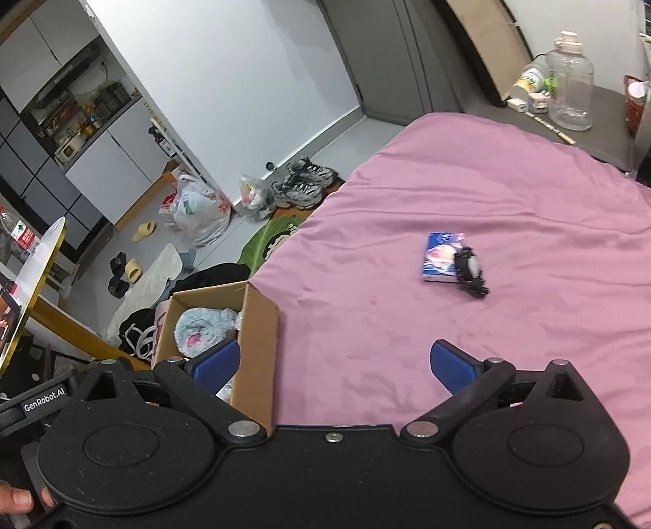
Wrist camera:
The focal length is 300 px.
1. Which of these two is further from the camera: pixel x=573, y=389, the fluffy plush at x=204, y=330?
fluffy plush at x=204, y=330
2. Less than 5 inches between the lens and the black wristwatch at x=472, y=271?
nope
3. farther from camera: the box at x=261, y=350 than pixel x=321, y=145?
nope
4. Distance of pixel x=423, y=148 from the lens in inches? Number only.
20.7
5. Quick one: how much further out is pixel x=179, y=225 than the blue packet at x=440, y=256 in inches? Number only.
35.7
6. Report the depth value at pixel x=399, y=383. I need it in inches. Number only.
13.0
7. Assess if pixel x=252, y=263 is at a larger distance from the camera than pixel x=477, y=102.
yep
